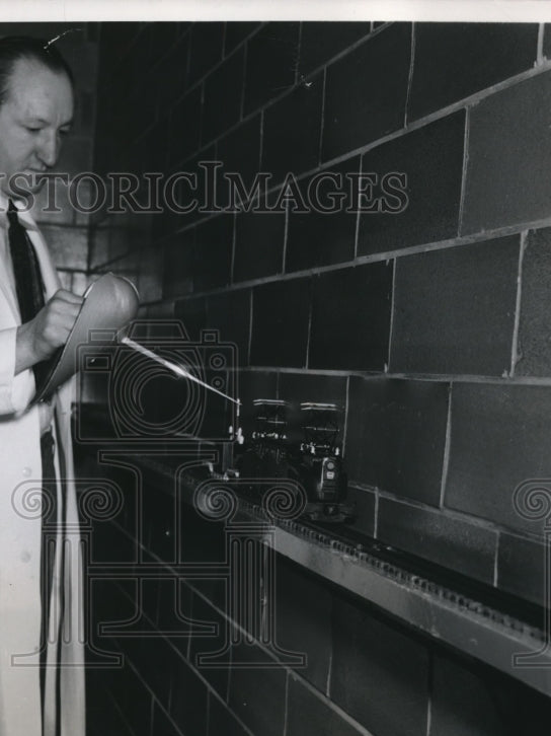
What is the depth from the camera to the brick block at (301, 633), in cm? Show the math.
Opposite edges: (277, 556), (325, 693)
True size across the line of sight ≈ 31.0 cm
Size in pixels = sqrt((325 - 277)^2 + (693 - 556)^2) = 145 px
Focal length ≈ 840 px
Depth = focal length * true size / size in pixels = 840 * 31.0 / 145 = 179.6 cm
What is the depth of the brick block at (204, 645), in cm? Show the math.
Opposite edges: (204, 580), (217, 697)
True size across the line of sight ≈ 32.8 cm
Size in pixels = sqrt((217 - 204)^2 + (697 - 580)^2) = 118 px
Depth = focal length * true size / size in pixels = 840 * 32.8 / 118 = 233.5 cm
